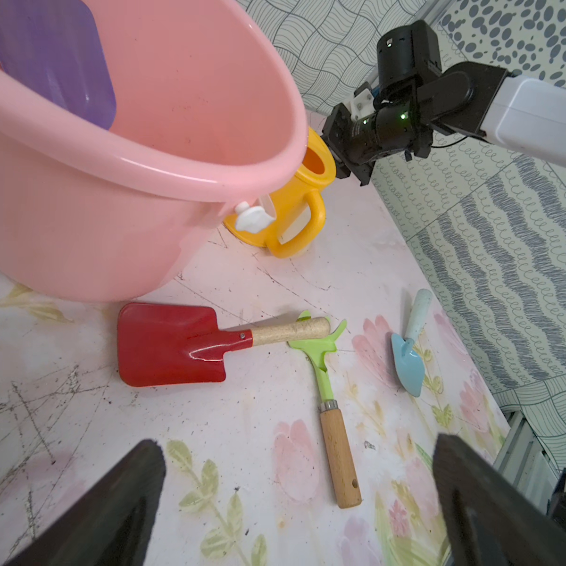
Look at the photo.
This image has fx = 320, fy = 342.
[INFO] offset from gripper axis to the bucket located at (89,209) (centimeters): left: 9.8, up: 4.7
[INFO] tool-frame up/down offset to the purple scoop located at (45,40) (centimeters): up: 12.4
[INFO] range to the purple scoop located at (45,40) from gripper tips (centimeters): 28.6
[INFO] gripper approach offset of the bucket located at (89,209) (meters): 0.083
